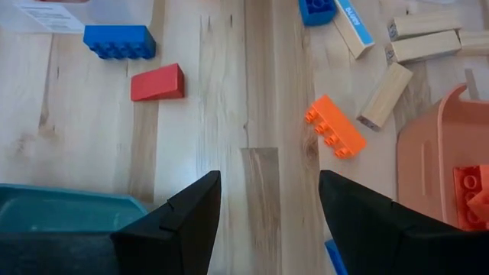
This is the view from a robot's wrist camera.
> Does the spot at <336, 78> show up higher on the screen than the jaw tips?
Yep.
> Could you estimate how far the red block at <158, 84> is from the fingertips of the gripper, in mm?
It measures 201 millimetres.
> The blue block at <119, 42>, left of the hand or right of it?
Left, that's it.
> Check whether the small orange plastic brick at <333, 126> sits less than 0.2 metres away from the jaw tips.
yep
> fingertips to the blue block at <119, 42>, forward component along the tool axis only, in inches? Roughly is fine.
Looks like 7 inches.
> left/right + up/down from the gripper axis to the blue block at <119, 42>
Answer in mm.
You'd move 144 millimetres left and 64 millimetres up.
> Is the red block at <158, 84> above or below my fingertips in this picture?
The red block at <158, 84> appears above the fingertips in the picture.
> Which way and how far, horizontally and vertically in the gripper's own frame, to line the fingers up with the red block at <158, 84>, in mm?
Move the gripper 105 millimetres left and 21 millimetres up.
